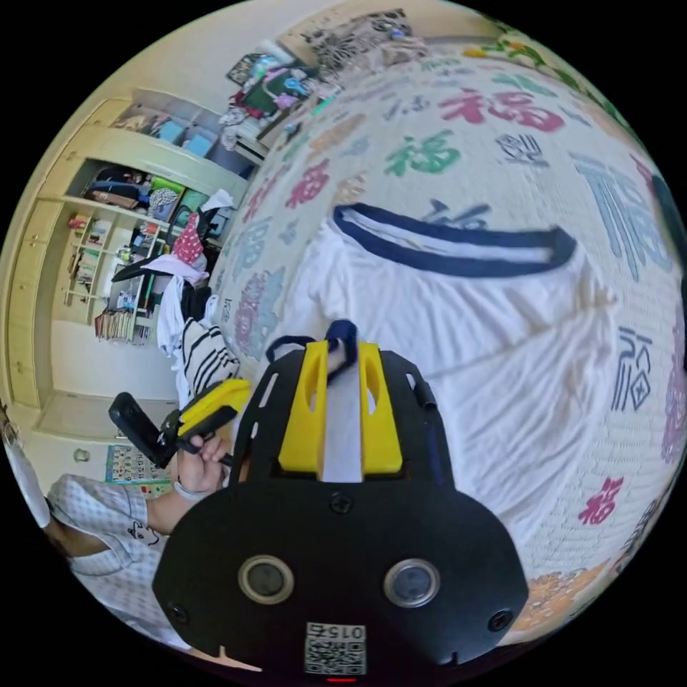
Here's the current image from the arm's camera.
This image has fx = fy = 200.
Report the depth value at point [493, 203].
11.8 cm
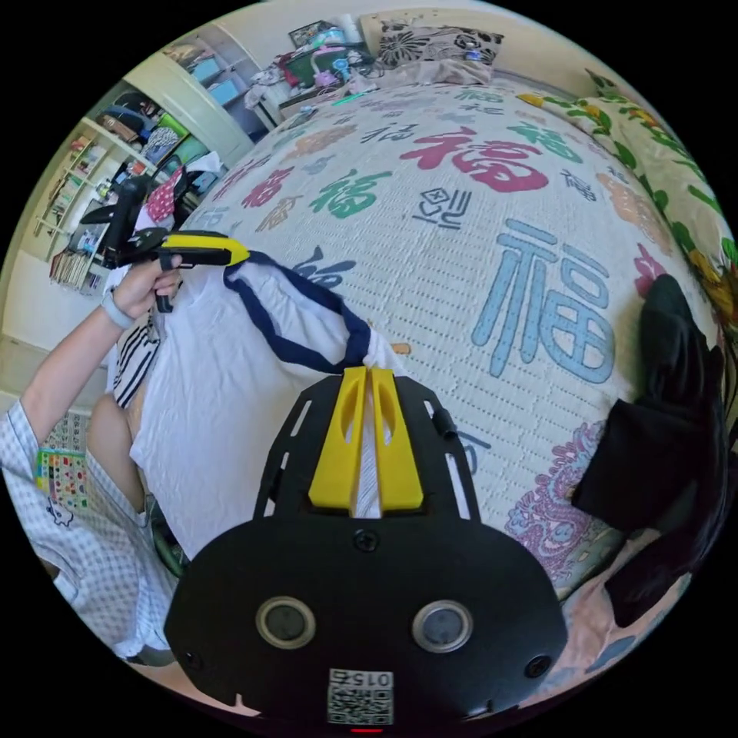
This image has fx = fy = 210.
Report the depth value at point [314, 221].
22.9 cm
